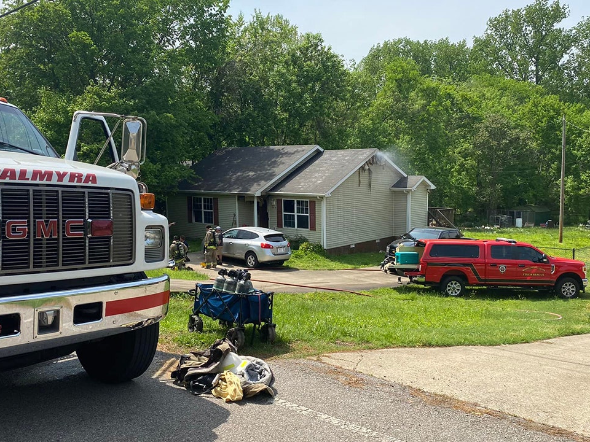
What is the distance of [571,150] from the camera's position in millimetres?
50073

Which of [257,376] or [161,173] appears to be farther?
[161,173]

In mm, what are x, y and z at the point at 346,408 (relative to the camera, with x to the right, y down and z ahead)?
(489, 1765, 5419)

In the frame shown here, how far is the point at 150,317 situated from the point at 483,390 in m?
3.57

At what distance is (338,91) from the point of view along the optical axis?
1476 inches

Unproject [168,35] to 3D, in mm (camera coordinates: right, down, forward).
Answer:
(-7174, -10567, 32916)

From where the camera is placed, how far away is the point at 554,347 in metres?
9.49

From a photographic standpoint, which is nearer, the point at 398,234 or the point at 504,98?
the point at 398,234

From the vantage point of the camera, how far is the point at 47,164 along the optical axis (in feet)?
15.5

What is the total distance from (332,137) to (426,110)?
9157mm

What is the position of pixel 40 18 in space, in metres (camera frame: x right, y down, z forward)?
(-11.33, -9.04, 25.85)

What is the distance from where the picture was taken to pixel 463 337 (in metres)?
9.30

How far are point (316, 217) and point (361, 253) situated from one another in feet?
10.9

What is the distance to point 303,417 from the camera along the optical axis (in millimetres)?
5199

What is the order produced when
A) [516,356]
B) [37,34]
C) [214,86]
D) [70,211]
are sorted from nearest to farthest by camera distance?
[70,211] < [516,356] < [37,34] < [214,86]

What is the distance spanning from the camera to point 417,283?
696 inches

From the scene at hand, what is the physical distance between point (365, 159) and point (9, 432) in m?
22.4

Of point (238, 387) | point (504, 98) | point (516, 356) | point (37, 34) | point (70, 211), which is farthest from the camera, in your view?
point (504, 98)

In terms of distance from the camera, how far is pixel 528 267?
17.4 meters

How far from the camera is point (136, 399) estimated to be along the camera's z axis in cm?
551

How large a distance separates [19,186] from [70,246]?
609 millimetres

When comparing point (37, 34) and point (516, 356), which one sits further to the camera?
point (37, 34)

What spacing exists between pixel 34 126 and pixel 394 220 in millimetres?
23785
